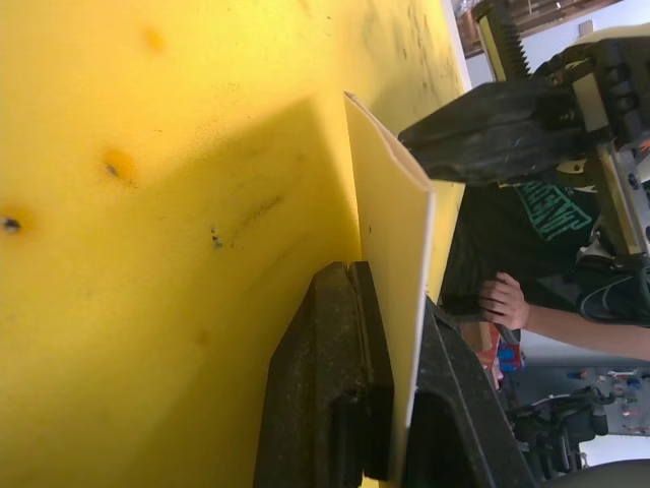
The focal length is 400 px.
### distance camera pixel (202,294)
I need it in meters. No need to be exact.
0.07

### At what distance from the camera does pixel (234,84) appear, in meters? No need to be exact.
0.08

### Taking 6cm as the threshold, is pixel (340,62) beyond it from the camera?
Yes

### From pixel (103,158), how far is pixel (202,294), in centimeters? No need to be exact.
3

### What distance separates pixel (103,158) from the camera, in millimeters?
57

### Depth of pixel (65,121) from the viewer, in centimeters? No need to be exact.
5

